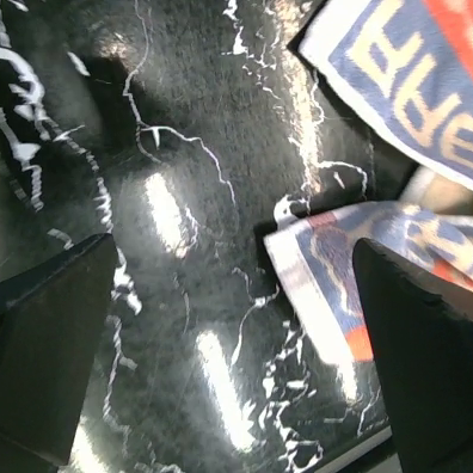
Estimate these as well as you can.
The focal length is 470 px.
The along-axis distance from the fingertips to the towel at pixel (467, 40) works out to 12.5 cm.
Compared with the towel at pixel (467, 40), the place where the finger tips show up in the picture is lower.
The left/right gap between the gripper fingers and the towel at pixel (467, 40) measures 11.5 cm to the right.
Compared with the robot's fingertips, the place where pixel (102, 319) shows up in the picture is lower.
